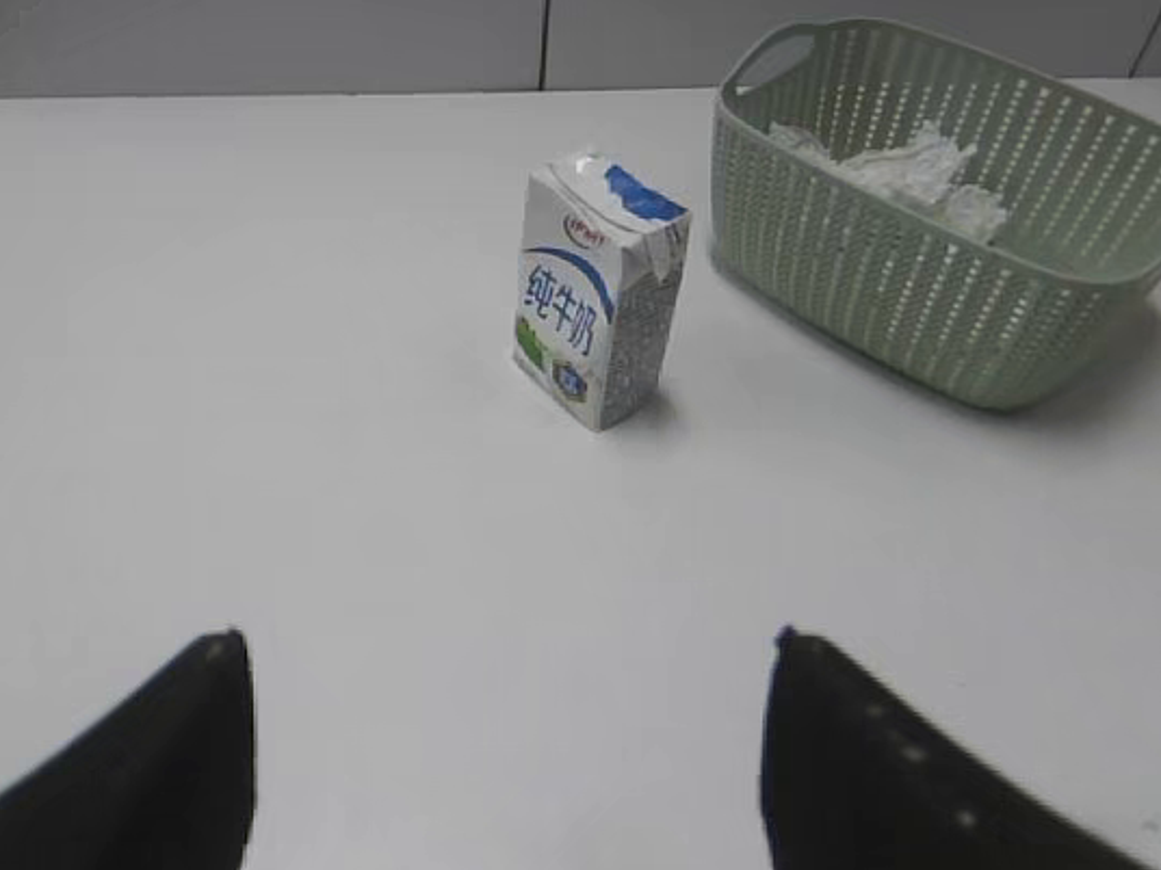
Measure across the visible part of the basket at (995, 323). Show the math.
Actual size ≈ 16.9 cm
Opposite edges: (868, 353), (997, 60)
Size in pixels = √((997 − 868)² + (353 − 60)²) = 320 px
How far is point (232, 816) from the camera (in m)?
0.111
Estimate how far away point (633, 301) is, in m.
0.433
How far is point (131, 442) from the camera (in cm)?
47.8
